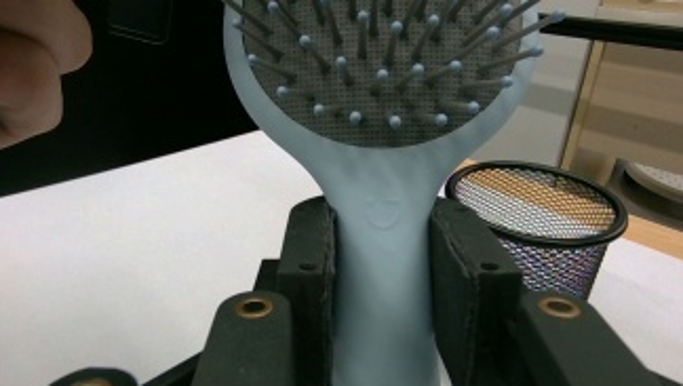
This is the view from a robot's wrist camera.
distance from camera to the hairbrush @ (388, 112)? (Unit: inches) 3.7
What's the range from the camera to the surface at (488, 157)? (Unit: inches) 63.2
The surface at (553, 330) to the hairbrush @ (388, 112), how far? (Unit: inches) 2.0
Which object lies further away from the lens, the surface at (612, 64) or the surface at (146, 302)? surface at (612, 64)
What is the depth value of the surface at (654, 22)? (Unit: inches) 45.3
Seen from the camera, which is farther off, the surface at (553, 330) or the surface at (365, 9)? surface at (365, 9)
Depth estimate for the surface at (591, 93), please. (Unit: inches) 52.7
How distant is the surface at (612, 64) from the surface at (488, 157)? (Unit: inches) 18.5
